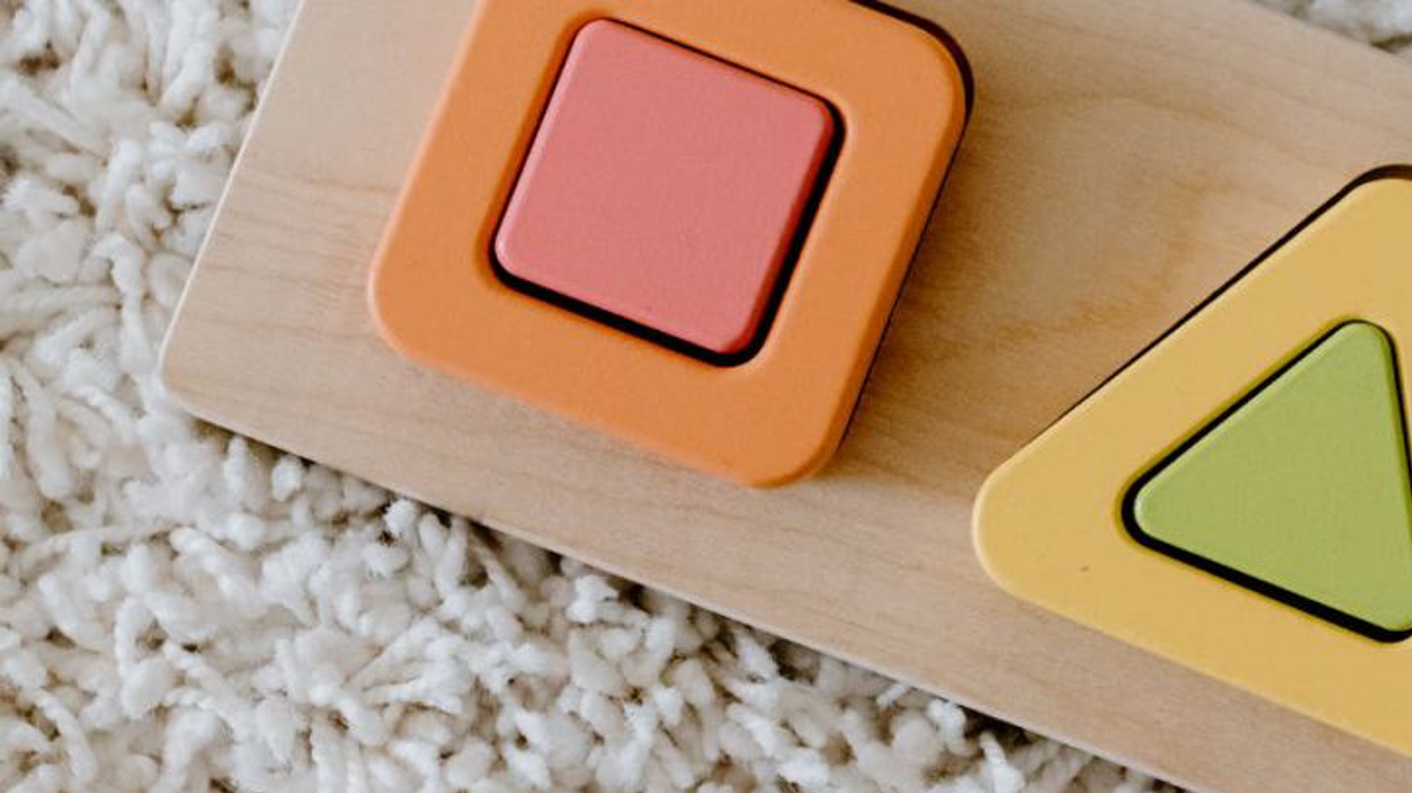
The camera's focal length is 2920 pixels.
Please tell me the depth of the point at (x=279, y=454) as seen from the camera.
0.468m
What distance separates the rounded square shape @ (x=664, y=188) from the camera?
0.434m
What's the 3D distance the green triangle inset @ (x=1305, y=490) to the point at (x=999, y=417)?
0.049m
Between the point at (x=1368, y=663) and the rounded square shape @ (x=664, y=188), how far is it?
0.126m
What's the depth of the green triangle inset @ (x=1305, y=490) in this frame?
0.435m
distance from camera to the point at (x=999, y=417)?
0.450m
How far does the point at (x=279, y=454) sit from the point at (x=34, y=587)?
0.046m
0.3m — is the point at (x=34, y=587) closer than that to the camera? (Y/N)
N
